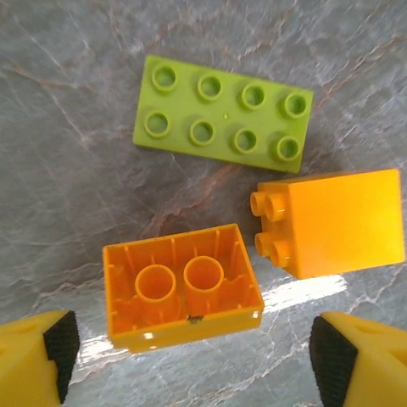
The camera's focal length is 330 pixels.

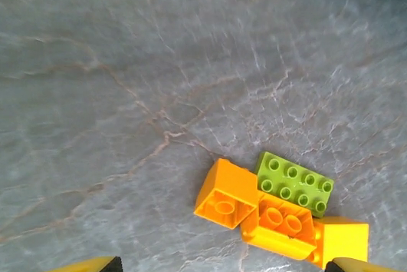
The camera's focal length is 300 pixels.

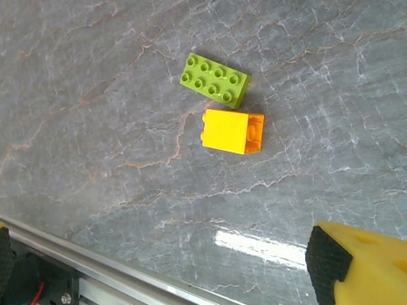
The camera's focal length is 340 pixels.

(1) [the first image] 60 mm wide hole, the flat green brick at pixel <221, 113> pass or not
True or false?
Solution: true
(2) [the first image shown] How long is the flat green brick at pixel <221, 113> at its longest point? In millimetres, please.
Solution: 63 mm end to end.
